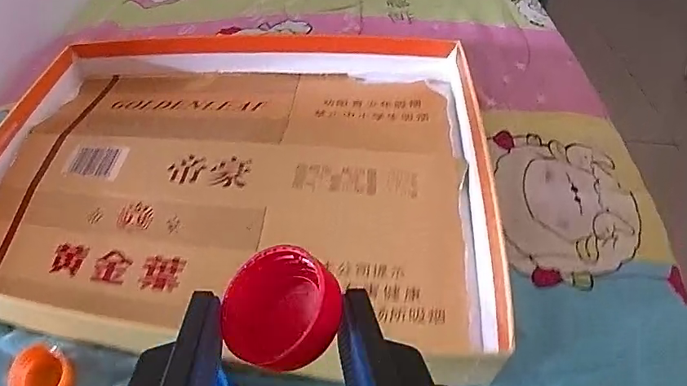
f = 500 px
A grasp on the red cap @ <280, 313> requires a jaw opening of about 27 mm.
